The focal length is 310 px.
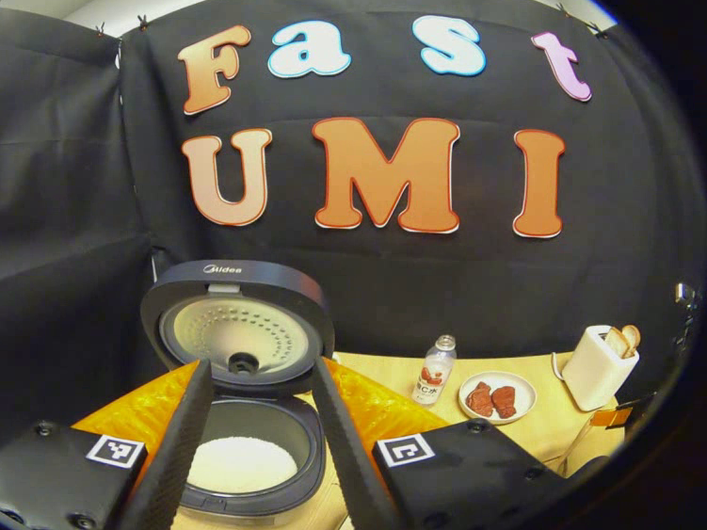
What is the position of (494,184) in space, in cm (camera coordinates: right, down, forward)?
(36.1, -20.2, 66.0)

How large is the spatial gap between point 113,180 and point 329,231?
0.777m

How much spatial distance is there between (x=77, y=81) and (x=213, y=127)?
58.0cm

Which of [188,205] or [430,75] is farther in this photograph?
[188,205]

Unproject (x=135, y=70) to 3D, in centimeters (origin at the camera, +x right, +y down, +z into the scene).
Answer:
(-77.6, -87.7, 69.7)

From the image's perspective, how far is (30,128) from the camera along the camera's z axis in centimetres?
36.7

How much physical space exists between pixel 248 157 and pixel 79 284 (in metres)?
0.679

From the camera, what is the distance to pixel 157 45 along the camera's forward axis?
0.684 m

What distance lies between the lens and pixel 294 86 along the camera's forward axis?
2.219ft

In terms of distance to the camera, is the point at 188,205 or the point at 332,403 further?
the point at 188,205

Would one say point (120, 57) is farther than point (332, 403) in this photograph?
Yes

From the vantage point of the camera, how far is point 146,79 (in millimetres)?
721

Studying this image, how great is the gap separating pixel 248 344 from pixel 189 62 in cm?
104.3

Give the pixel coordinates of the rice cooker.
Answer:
[256,502]

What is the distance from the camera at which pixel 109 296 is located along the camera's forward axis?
2.411 ft

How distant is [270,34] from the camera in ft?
2.047

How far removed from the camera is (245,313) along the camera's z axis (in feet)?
1.044

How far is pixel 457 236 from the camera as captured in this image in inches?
28.38
